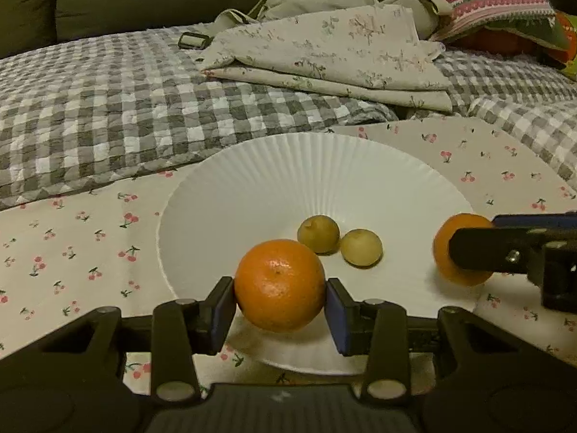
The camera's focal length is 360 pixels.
Query: With respect to the image's vertical axis, is the small orange at (281,276) displaced down or up from the white plate at (249,195)?
Result: down
Query: Is the small orange at (281,276) more than 9 centimetres wide? Return a boolean.
Result: false
Query: depth relative to the camera, the white plate at (249,195) vs the small orange at (281,276): farther or closer?
Result: farther
